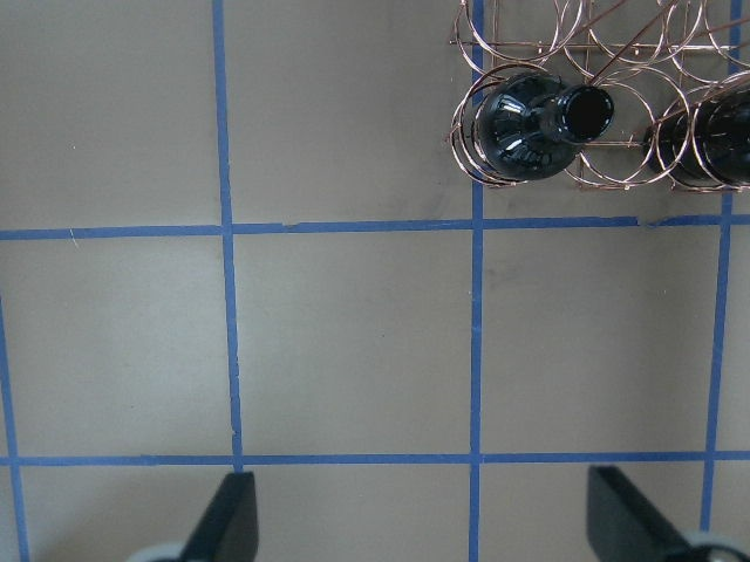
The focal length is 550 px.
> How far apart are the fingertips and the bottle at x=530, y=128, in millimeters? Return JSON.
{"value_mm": 247}
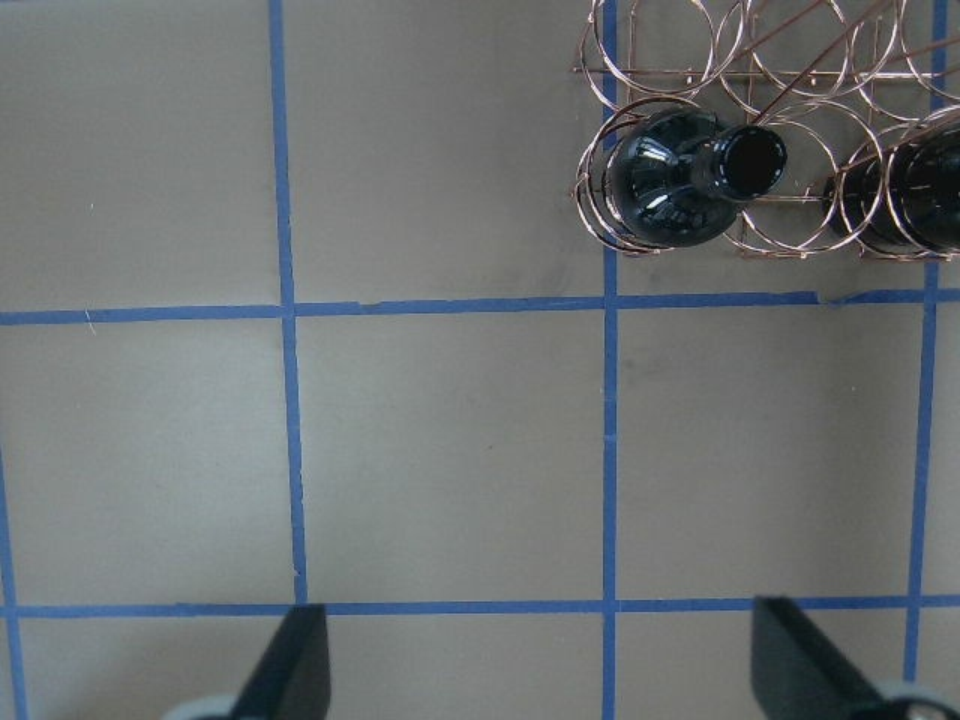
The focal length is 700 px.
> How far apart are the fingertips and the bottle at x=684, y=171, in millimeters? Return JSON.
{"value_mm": 236}
